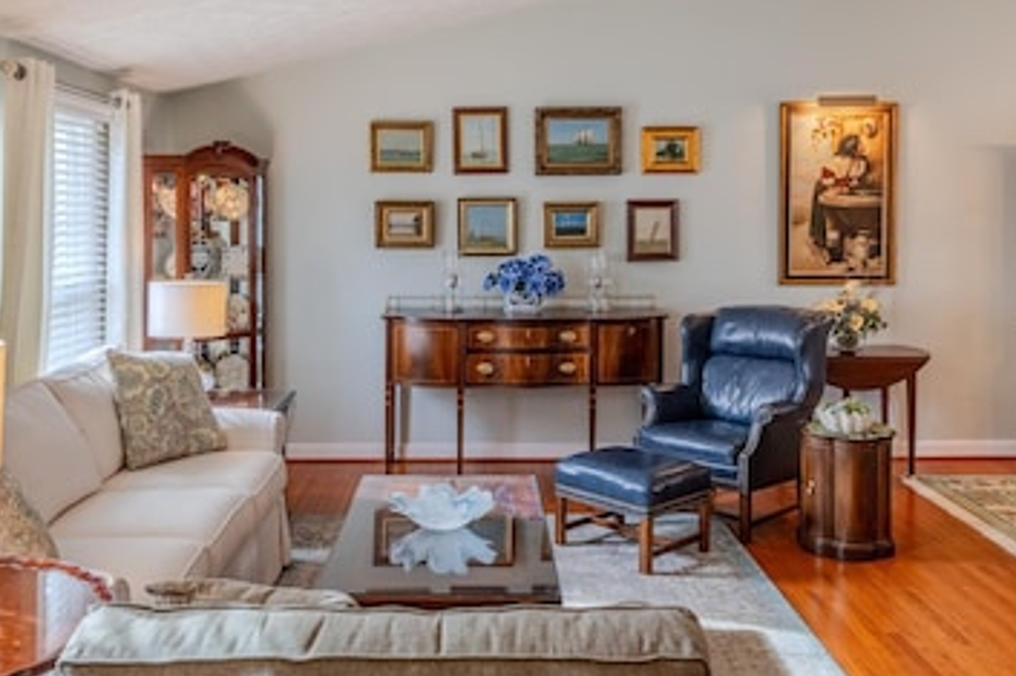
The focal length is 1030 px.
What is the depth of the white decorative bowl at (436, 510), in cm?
357.0
